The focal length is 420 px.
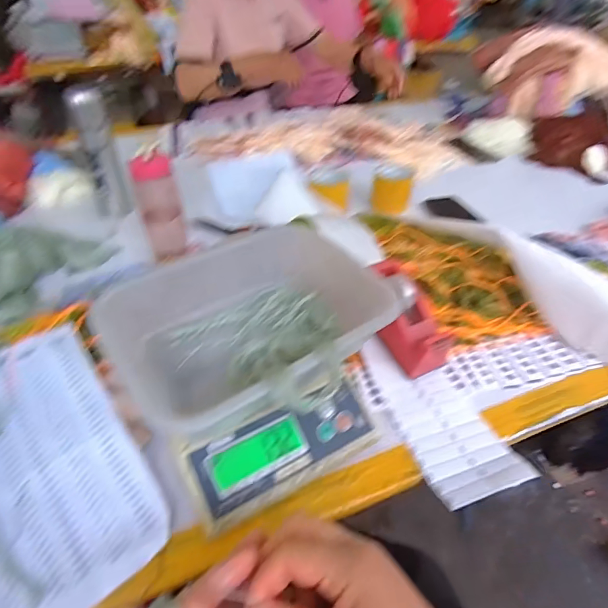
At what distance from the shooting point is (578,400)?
52.9cm

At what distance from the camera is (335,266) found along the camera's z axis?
505mm

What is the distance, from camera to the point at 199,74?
1.218 m

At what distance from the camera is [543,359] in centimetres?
57.7

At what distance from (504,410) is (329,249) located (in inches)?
11.20

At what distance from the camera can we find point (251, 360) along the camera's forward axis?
0.445 meters

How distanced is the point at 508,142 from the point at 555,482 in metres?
0.905

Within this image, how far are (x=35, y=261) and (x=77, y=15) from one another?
1.709 meters

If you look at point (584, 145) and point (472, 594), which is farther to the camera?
point (584, 145)

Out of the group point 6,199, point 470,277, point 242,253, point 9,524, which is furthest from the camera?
point 6,199

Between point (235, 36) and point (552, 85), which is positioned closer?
point (552, 85)

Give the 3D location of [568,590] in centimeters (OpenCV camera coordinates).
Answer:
(58.2, 63.1, 93.2)

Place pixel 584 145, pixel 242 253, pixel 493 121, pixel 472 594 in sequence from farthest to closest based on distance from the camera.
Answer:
pixel 493 121, pixel 584 145, pixel 472 594, pixel 242 253

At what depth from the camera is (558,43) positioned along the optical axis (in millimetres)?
1104

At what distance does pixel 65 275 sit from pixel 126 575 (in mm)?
500

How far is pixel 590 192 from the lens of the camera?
100.5cm

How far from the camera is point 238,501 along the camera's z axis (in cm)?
40.0

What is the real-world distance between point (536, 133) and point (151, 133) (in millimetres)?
1036

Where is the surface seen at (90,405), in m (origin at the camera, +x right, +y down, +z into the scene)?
(-0.230, 0.109, 0.458)

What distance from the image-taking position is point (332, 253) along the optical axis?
50.8cm

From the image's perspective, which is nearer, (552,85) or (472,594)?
(472,594)

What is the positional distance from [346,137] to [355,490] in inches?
37.04

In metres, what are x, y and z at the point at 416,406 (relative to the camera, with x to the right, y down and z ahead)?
(0.137, 0.125, 0.516)
